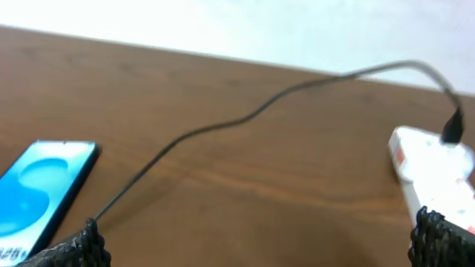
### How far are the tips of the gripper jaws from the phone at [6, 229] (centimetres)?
25.9 cm

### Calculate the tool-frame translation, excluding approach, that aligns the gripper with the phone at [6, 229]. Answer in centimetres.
left 20.4 cm and down 10.2 cm

